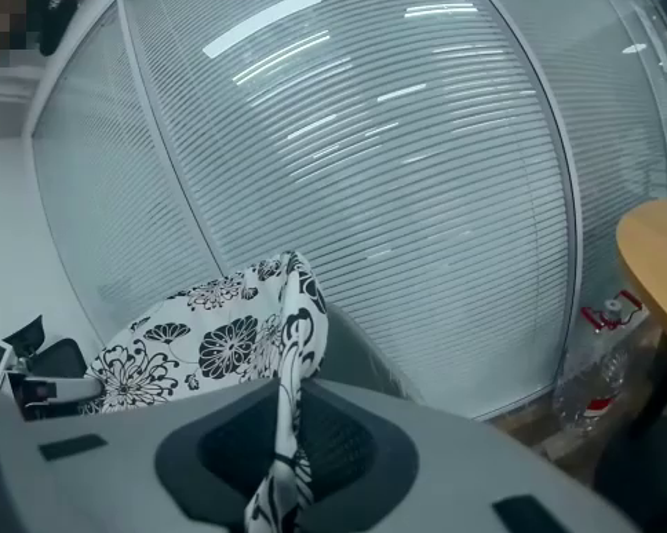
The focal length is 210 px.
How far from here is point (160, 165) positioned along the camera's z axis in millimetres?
267

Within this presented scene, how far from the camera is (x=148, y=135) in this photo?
0.241m

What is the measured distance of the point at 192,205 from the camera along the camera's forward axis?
314mm

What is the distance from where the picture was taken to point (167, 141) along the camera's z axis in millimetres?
251

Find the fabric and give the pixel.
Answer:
[280,484]
